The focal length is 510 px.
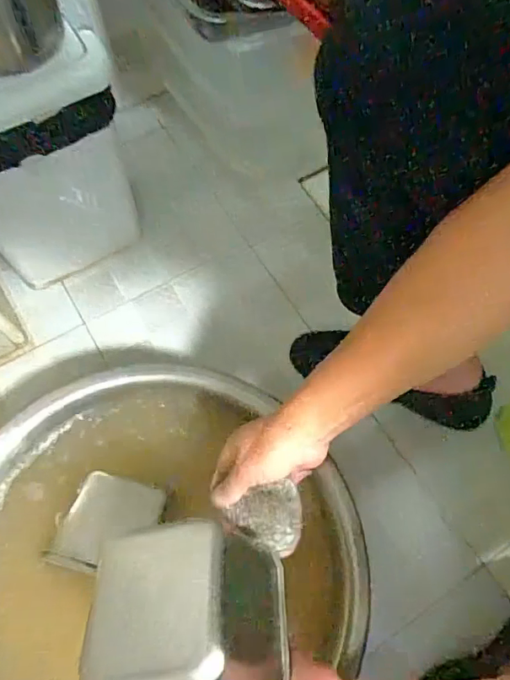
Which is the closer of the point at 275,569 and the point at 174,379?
the point at 275,569

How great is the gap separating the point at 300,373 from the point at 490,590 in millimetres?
374

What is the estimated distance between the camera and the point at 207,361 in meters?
0.797

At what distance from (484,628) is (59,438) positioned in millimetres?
555

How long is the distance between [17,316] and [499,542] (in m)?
0.765

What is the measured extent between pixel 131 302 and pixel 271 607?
0.519 m

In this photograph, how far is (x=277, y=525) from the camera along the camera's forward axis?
1.668ft

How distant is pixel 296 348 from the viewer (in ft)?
2.581

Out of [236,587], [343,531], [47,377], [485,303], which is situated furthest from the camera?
[47,377]

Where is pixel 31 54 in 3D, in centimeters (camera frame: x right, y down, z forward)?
(-24.3, -31.0, 55.3)

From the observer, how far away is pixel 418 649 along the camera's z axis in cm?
59.2

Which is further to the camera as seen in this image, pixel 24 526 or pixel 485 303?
pixel 24 526

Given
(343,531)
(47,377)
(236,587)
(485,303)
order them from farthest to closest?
(47,377), (343,531), (236,587), (485,303)

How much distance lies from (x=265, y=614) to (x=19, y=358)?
562mm

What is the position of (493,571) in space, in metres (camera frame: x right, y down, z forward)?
(0.297, 0.288, 0.628)

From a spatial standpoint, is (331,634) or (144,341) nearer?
(331,634)

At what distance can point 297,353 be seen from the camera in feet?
2.571

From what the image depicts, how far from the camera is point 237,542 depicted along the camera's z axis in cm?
46.1

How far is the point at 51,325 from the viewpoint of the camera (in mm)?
800

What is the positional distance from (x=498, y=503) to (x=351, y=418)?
1.088 ft

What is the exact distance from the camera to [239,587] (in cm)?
43.7

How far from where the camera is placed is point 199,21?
57.4 centimetres

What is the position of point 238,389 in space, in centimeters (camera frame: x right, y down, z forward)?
(-1.9, 5.9, 60.2)
